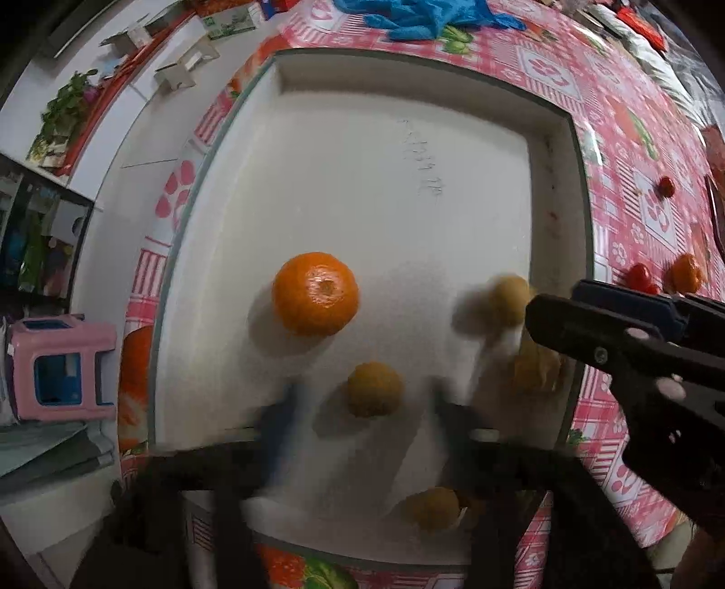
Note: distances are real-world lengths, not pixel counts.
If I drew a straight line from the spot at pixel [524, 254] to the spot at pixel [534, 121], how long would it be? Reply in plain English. 4.1 inches or so.
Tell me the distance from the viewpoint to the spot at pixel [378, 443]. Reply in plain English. Close to 5.3 inches.
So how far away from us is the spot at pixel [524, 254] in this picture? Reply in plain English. Looks like 5.6 inches.
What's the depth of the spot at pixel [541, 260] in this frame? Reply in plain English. Depth: 5.6 inches.
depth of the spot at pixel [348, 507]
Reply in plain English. Roughly 5.2 inches.
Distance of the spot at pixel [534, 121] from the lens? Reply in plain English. Somewhere near 5.4 inches.
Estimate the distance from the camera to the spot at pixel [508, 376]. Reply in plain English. Approximately 5.4 inches.
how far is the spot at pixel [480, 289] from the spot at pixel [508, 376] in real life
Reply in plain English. It's about 2.0 inches.
